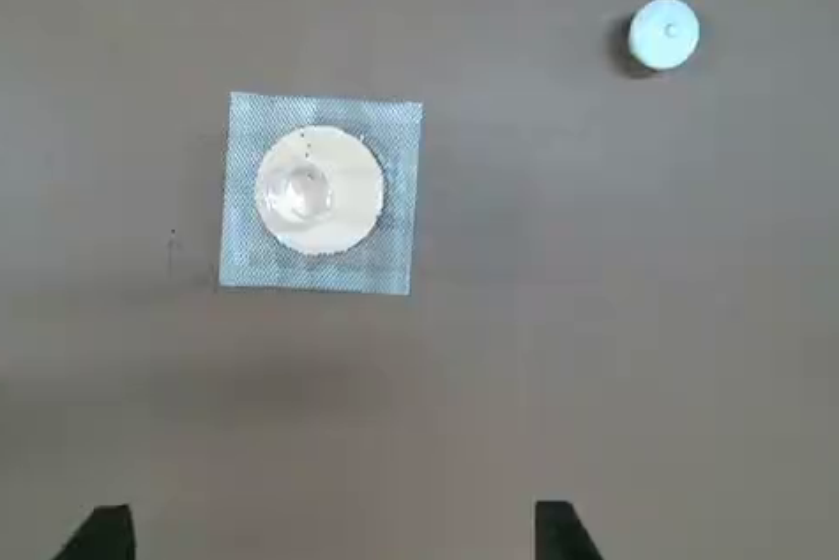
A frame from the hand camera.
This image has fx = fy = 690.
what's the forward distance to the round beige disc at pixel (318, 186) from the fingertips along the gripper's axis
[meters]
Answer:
0.292
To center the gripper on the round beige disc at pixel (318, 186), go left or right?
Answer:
left
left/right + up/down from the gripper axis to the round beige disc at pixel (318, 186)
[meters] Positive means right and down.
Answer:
[-0.031, -0.073]
